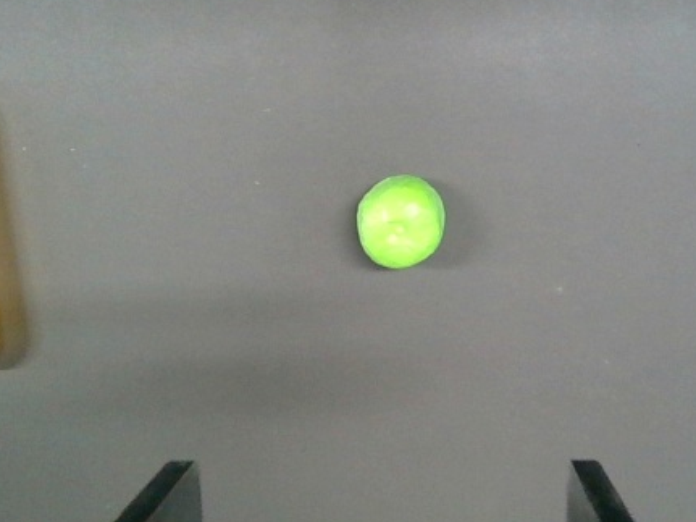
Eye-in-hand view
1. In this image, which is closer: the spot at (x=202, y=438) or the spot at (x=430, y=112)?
the spot at (x=430, y=112)
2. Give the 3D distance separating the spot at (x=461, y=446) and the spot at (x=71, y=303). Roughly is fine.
395 mm
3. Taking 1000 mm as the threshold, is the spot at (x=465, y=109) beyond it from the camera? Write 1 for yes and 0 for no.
0
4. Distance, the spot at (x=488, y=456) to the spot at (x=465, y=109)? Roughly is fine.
333 mm
